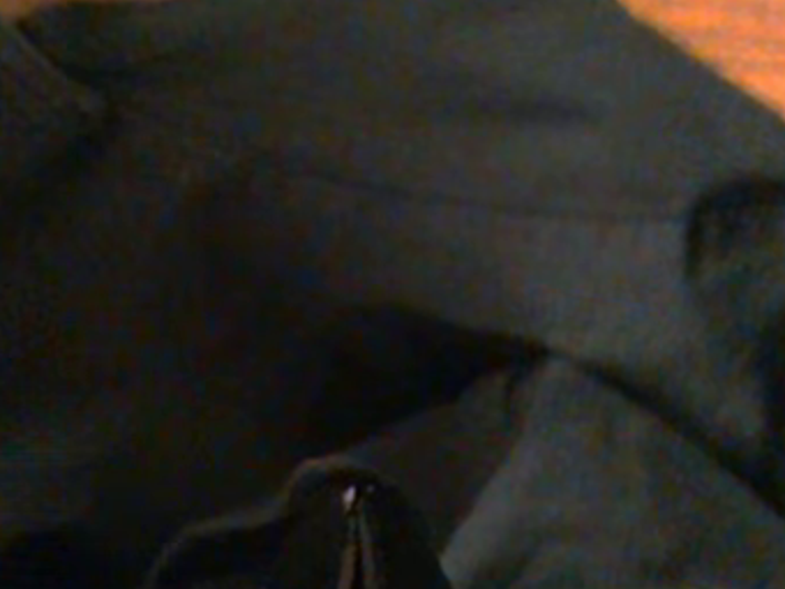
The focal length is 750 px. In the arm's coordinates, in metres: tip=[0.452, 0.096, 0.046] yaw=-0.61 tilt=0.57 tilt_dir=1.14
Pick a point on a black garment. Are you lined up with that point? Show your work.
Black garment: at (109, 264)
Where the gripper would land: (385, 471)
Gap right in the image ~ -0.059 m
Gap up in the image ~ 0.041 m
Image right, in the arm's axes = (cos(yaw), sin(yaw)) = (cos(-0.61), sin(-0.61)) = (0.820, -0.573)
Image up, in the arm's axes = (-sin(yaw), cos(yaw)) = (0.573, 0.820)
Move = gap right * image right + gap up * image up = -0.059 * (0.820, -0.573) + 0.041 * (0.573, 0.820) = (-0.025, 0.067) m
New position = tip + move = (0.452, 0.096) + (-0.025, 0.067) = (0.427, 0.163) m
Length of the move = sqrt((-0.025)**2 + 0.067**2) = 0.072 m
Lined up (within 0.02 m)? 0.072 >= 0.02, so no
